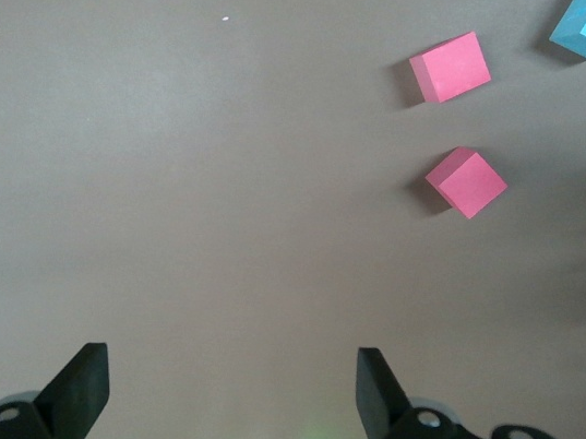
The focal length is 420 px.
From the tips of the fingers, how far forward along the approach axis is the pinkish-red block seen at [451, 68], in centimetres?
33
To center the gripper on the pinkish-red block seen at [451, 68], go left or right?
right
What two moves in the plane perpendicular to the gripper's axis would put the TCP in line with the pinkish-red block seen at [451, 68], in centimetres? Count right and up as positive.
[23, 19]
